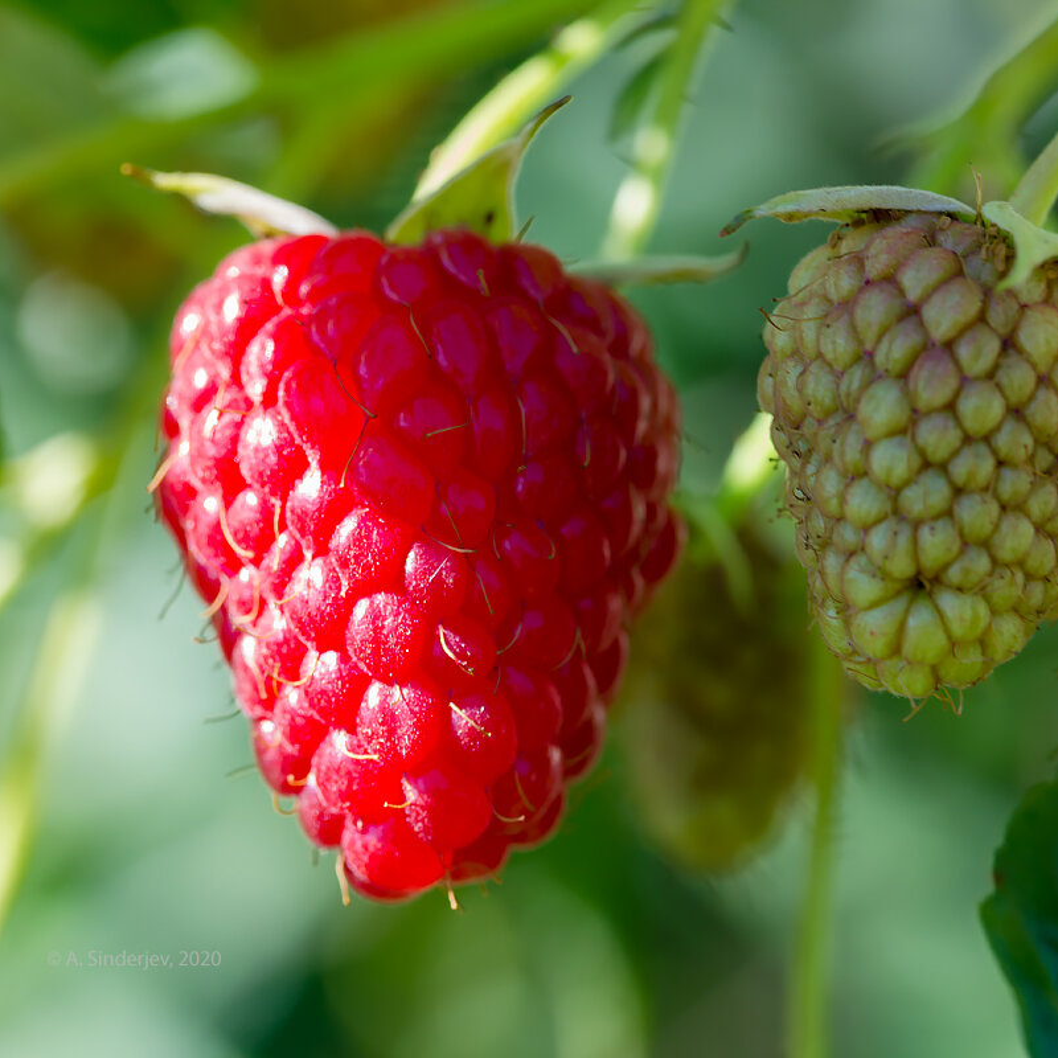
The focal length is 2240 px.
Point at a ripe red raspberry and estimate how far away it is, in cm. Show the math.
Position in the image: (421, 530)
Edges: (388, 245), (450, 877)
Size in the image = sqrt((450 - 388)^2 + (877 - 245)^2) = 635 px
Actual size ≈ 2.5 cm
Depth = focal length * actual size / size in the image = 2240 * 2.5 / 635 = 8.8 cm
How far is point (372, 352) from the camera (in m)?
0.09
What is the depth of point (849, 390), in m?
0.08
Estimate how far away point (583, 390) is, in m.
0.09
